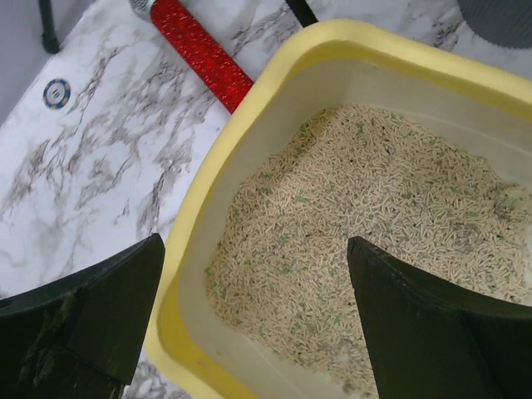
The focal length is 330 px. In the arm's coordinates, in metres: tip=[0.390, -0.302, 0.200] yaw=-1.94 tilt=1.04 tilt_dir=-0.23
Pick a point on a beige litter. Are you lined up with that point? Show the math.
Beige litter: at (361, 170)
Where the gripper would land if lowered vertically: (301, 247)
Offset right in the image: about 0.055 m
Offset up in the image: about 0.066 m
Image right, in the arm's axes = (cos(yaw), sin(yaw)) = (cos(-1.94), sin(-1.94)) = (-0.361, -0.933)
Image up, in the arm's axes = (-sin(yaw), cos(yaw)) = (0.933, -0.361)
Move = offset right * image right + offset up * image up = 0.055 * (-0.361, -0.933) + 0.066 * (0.933, -0.361) = (0.042, -0.075) m
Goal = tip + move = (0.390, -0.302) + (0.042, -0.075) = (0.432, -0.377) m
Distance to move = sqrt(0.042^2 + (-0.075)^2) = 0.086 m
Lined up (within 0.02 m)? 0.086 >= 0.02, so no
